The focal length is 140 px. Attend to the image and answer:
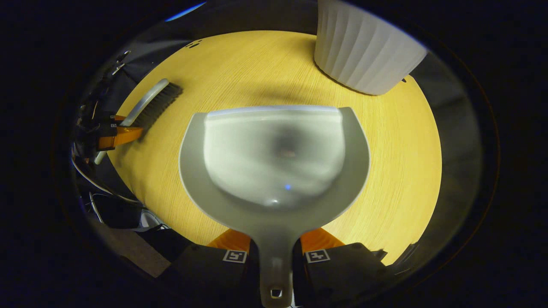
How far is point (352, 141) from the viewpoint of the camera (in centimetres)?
14.3

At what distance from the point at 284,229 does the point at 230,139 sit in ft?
0.43

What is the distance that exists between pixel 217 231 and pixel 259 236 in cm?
10.0

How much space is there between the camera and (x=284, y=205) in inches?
5.58

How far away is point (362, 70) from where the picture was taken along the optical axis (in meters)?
0.14

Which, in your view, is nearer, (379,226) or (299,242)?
(299,242)

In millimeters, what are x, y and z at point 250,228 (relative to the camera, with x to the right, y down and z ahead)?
(-22, 72, 106)

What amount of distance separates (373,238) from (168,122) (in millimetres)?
435

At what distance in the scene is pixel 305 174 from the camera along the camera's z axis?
0.15 m

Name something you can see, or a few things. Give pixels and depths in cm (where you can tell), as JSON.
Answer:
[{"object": "grey dustpan", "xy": [274, 162], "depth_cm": 15.7}, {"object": "white ribbed garbage bin", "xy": [364, 55]}]

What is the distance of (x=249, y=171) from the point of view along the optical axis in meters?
0.15

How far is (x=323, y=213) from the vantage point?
0.374ft

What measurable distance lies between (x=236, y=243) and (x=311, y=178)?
0.11 meters

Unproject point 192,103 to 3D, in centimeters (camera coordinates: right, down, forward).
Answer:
(-15.2, -11.3, 20.2)

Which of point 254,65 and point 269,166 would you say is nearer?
point 269,166

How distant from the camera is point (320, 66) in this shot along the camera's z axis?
0.21 m

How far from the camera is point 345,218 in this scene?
155 mm

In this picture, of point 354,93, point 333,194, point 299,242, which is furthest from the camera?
point 354,93
